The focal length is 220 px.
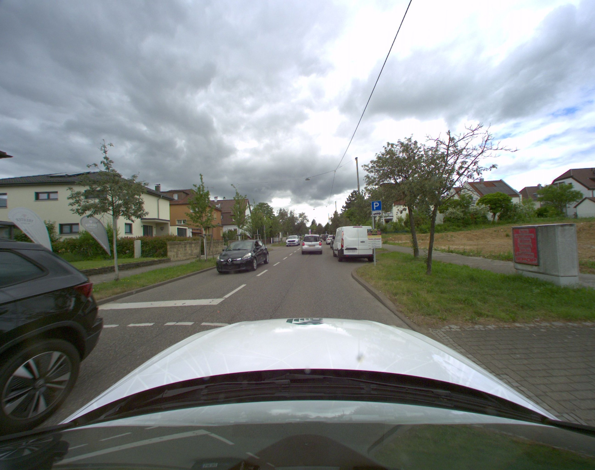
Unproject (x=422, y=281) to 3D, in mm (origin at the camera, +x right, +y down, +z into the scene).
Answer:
(3288, 1288, 6077)

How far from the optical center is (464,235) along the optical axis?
1080 inches

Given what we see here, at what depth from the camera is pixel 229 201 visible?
51.3 m

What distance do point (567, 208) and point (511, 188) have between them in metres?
13.0

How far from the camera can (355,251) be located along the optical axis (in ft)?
38.9

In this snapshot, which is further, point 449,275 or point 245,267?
point 245,267

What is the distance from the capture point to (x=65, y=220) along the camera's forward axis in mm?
19477

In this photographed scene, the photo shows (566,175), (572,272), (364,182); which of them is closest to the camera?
(572,272)

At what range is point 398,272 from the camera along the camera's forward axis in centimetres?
772

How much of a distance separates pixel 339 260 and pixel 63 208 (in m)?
24.4

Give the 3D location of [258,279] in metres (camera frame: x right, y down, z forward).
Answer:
(-1.54, 1.59, 7.90)

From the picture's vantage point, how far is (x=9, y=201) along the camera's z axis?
63.8 feet

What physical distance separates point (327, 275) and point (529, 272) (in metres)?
5.49

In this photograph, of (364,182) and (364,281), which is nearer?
(364,281)

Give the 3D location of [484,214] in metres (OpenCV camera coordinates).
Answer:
(35.29, -3.71, 42.97)

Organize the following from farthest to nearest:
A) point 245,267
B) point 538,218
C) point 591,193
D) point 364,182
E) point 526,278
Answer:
point 591,193, point 538,218, point 364,182, point 245,267, point 526,278

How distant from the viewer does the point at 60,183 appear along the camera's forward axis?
19.2 meters

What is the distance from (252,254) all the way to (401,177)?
8.60 metres

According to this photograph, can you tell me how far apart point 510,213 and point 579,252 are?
44287 millimetres

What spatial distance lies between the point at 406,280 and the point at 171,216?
3558 cm

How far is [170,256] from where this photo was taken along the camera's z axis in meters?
14.9

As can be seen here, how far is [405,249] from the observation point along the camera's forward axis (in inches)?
664

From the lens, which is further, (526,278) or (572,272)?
(572,272)
